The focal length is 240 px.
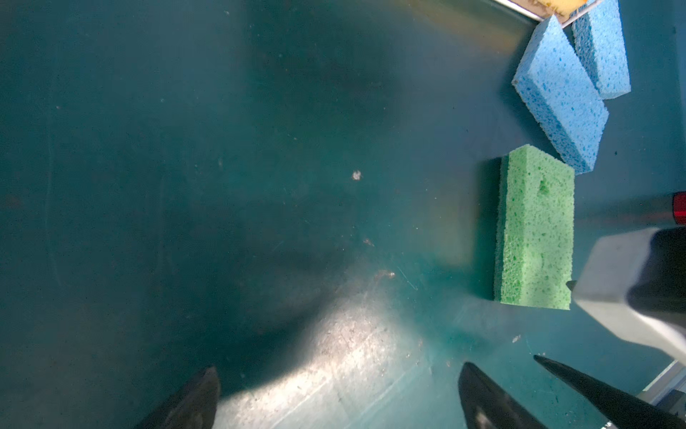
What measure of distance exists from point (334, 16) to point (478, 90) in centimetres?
12.4

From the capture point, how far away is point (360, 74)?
148mm

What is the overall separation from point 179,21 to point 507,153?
236 millimetres

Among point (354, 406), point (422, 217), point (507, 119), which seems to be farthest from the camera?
point (507, 119)

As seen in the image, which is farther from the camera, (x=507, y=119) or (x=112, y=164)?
(x=507, y=119)

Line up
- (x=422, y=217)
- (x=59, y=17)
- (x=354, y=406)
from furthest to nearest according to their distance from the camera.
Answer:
(x=422, y=217)
(x=354, y=406)
(x=59, y=17)

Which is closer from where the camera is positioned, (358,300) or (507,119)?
(358,300)

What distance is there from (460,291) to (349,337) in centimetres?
9.1

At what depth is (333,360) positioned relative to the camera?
0.136m

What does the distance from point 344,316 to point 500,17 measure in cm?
26.3

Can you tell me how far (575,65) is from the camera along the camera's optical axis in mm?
221

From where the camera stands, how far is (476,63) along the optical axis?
19.1 cm

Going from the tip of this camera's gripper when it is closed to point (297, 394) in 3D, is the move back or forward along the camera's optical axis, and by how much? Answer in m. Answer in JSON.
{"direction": "forward", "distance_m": 0.033}

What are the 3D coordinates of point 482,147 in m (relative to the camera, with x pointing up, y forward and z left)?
(0.065, 0.190, -0.114)

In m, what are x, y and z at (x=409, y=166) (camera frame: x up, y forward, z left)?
(0.043, 0.161, -0.048)

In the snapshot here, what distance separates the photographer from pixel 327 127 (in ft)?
0.453

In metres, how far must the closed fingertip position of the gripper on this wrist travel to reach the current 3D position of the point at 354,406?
0.062

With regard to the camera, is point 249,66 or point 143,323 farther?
point 249,66

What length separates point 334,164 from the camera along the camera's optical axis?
0.456 feet

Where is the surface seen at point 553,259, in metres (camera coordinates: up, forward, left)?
(-0.016, 0.184, -0.165)

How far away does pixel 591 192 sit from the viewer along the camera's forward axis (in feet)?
0.847

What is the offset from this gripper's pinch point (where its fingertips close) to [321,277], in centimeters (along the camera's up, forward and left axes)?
(2.9, 4.0, 0.9)

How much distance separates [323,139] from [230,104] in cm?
4.9

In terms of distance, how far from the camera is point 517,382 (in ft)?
0.652

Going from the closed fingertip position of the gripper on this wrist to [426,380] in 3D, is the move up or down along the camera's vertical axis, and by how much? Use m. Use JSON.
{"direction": "down", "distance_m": 0.040}

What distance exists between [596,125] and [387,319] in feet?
0.919

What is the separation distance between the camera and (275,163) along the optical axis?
0.413 ft
